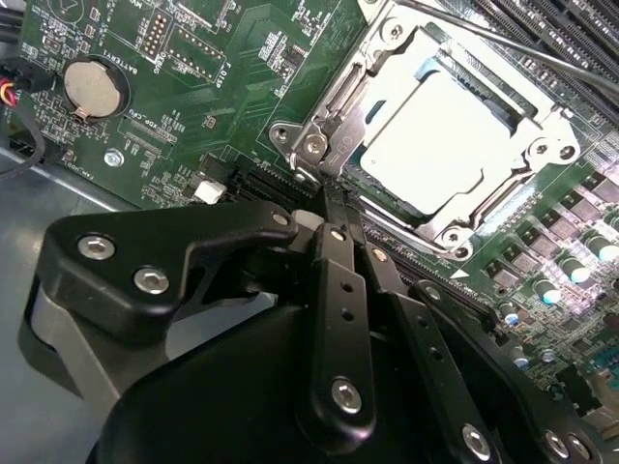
the depth at the point at 563,380? In mm, please.
202
the depth at the silvery windowed cpu cover at 392,60? In mm, please.
126
the depth at the point at 487,168? In mm, please.
142
